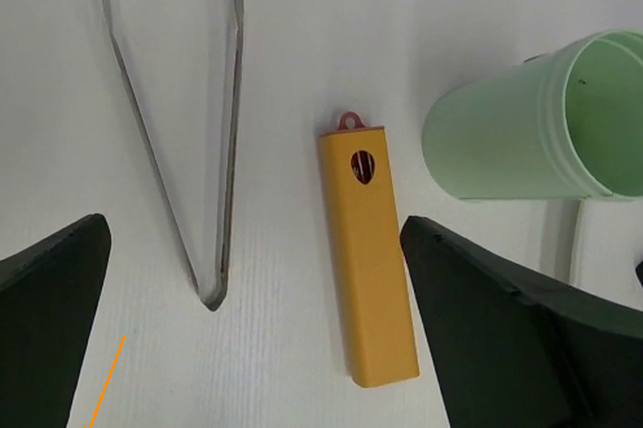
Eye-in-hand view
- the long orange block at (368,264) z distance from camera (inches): 15
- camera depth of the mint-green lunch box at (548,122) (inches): 12
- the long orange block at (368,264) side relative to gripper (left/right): right
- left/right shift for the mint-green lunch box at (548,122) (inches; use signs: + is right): +7
